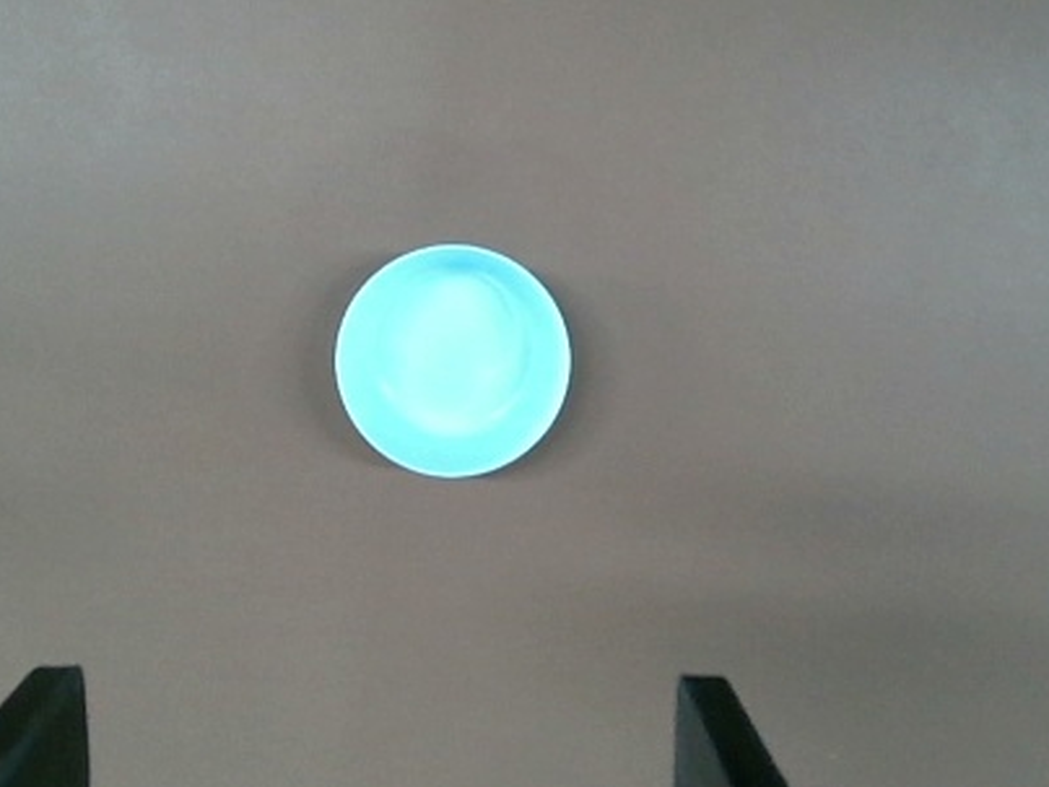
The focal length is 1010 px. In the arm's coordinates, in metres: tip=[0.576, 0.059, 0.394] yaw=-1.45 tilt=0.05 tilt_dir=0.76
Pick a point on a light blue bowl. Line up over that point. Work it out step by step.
Light blue bowl: pixel (453, 351)
Spot straight below the gripper: (451, 386)
Error right in the image ≈ 0.001 m
Error up in the image ≈ 0.019 m
Image right, in the arm's axes = (cos(yaw), sin(yaw)) = (cos(-1.45), sin(-1.45)) = (0.121, -0.993)
Image up, in the arm's axes = (-sin(yaw), cos(yaw)) = (0.993, 0.121)
Move = error right * image right + error up * image up = 0.001 * (0.121, -0.993) + 0.019 * (0.993, 0.121) = (0.019, 0.001) m
Target = tip + move = (0.576, 0.059) + (0.019, 0.001) = (0.595, 0.060) m
Length of the move = sqrt(0.019^2 + 0.001^2) = 0.019 m
Already lined up (within 0.02 m)? 0.019 < 0.02, so yes
